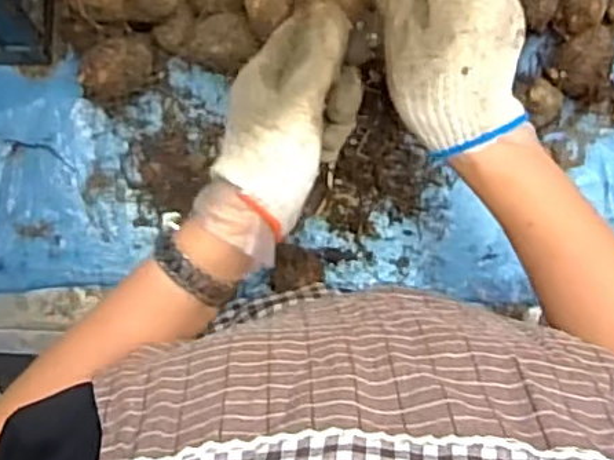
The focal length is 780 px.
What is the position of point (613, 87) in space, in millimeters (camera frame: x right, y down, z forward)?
(245, -114, 624)

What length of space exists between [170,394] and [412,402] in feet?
0.363

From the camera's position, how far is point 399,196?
643mm

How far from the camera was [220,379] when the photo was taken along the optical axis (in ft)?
1.178

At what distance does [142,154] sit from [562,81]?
343mm

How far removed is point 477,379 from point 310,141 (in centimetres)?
15.2

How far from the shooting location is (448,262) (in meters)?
0.636

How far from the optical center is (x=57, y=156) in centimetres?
65.1

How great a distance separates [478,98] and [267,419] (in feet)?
0.699

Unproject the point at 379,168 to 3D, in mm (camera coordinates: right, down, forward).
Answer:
(59, -50, 638)

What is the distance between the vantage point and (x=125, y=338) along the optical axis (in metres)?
0.432

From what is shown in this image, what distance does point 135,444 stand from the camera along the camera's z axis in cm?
32.7

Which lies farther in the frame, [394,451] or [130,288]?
[130,288]

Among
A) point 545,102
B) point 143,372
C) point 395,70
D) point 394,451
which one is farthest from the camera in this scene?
point 545,102

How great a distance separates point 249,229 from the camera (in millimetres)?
419

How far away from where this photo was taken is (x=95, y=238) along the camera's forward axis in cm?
65.4

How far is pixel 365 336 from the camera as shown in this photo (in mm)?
395

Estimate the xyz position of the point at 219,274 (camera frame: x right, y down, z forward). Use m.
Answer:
(-0.049, 0.025, 0.434)

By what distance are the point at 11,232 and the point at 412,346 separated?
0.407 meters

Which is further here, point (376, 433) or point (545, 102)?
point (545, 102)

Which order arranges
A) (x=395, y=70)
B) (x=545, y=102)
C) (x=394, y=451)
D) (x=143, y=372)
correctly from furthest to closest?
(x=545, y=102) → (x=395, y=70) → (x=143, y=372) → (x=394, y=451)

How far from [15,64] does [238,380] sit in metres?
0.406

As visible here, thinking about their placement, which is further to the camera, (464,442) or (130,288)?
(130,288)
